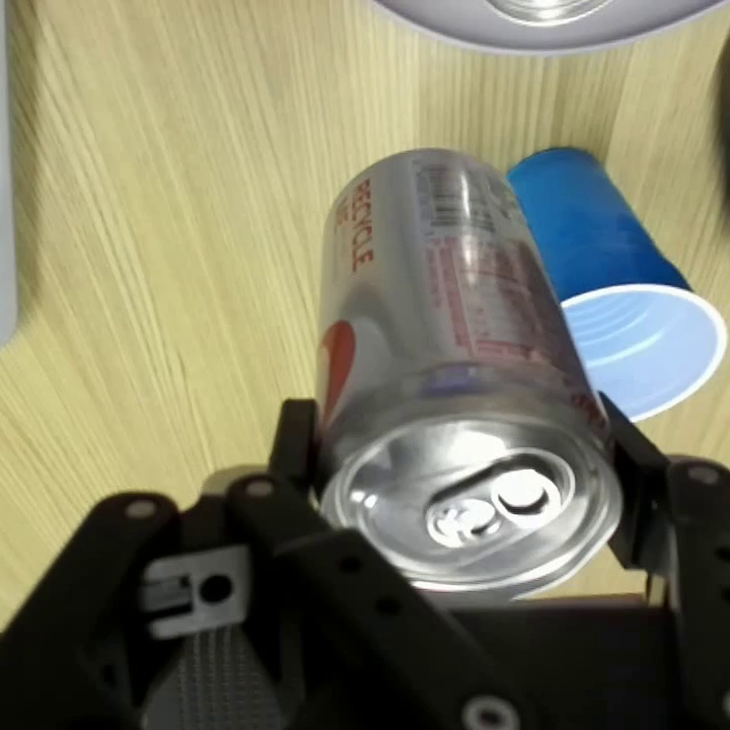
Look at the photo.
In the real world, how wide is the cylindrical silver metal can? Tell me briefly.
I'd estimate 5.1 cm.

I'd like the distance from the camera to the cylindrical silver metal can. Tell me briefly.
Maybe 13.6 cm.

How far off is the tapered blue plastic cup from whoever took this picture? Tell me briefly.
Maybe 29.1 cm.

